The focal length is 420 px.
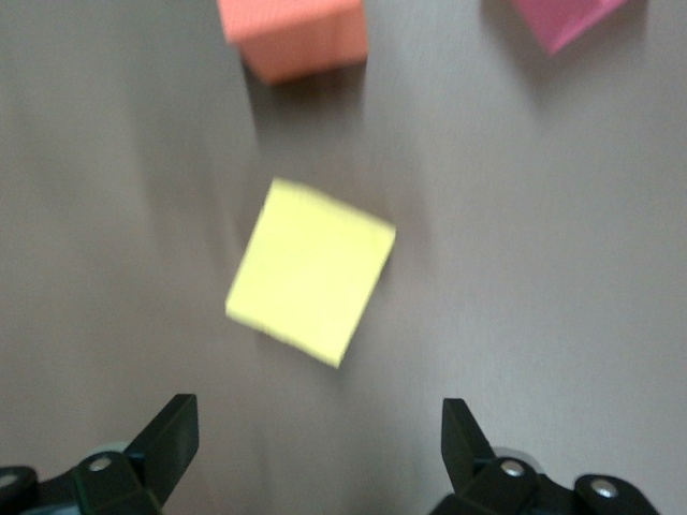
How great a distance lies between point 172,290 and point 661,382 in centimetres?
29.1

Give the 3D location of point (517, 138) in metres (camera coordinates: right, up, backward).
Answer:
(0.093, 0.067, -0.225)

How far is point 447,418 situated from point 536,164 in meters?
0.151

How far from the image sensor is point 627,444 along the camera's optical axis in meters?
0.239

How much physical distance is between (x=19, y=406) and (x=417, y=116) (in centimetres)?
31.8

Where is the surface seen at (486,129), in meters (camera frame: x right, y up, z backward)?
(0.076, 0.072, -0.226)

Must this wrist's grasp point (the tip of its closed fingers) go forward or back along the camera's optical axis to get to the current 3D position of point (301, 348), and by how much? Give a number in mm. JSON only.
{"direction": "forward", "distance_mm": 88}

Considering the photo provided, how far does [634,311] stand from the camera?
22.9 cm

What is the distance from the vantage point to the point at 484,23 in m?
0.219

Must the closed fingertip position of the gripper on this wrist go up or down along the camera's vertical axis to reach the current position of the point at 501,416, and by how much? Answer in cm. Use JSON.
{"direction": "down", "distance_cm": 2.9}

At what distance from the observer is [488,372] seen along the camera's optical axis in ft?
0.795

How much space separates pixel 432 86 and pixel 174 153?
6.04 inches

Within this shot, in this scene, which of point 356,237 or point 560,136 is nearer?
point 356,237

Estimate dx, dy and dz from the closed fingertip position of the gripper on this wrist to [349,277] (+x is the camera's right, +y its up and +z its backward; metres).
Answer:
(0.011, 0.056, -0.019)

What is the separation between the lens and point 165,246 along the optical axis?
0.253 meters

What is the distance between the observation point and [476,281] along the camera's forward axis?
236 mm

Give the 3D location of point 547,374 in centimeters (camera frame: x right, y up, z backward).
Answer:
(11.6, -6.5, -23.9)

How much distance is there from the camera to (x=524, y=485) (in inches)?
3.87

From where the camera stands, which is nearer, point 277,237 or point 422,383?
point 277,237

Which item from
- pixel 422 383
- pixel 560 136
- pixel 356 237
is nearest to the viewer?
pixel 356 237

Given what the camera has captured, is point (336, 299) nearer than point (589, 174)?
Yes

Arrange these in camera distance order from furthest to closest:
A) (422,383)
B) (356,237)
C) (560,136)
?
(422,383) → (560,136) → (356,237)

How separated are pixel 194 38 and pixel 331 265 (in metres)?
0.161

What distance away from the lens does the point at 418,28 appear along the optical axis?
0.732ft

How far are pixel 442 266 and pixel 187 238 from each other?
15.3cm

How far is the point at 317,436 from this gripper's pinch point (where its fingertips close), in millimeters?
106

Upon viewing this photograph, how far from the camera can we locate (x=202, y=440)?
26.8 centimetres
